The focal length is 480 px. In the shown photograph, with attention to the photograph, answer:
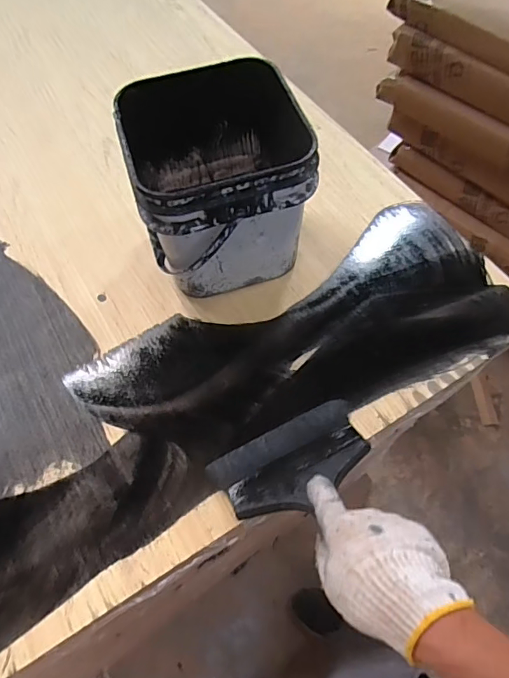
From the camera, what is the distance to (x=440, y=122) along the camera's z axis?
114.4 centimetres

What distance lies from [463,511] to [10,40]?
1528mm

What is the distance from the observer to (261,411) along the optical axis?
575 mm

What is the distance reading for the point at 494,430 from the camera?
4.467 feet

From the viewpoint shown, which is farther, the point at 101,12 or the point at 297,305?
the point at 101,12

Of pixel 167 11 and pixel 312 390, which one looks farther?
pixel 167 11

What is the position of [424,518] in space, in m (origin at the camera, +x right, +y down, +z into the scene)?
(0.452, 0.480, 1.277)

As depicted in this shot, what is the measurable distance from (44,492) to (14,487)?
3.5 centimetres

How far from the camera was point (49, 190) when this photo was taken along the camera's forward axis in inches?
30.14

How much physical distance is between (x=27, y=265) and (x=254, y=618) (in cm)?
100.4

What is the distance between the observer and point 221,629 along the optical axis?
1.169 metres

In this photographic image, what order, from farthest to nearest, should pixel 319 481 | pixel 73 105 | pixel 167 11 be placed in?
pixel 167 11 → pixel 73 105 → pixel 319 481

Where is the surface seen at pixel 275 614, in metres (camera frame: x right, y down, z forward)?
(0.052, 0.694, 1.204)

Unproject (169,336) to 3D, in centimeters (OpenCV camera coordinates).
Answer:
(-11.1, -0.4, 62.6)

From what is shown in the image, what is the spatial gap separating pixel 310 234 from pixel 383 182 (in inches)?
6.07

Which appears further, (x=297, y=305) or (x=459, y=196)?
(x=459, y=196)

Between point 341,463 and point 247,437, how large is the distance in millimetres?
113

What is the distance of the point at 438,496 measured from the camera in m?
1.297

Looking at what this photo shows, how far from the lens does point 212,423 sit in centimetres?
57.0

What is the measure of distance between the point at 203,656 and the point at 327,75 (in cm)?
210.5

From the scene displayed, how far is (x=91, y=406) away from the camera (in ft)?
1.902

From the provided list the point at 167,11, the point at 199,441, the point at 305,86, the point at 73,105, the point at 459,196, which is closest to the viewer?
the point at 199,441

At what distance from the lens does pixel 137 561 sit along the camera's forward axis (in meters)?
0.497
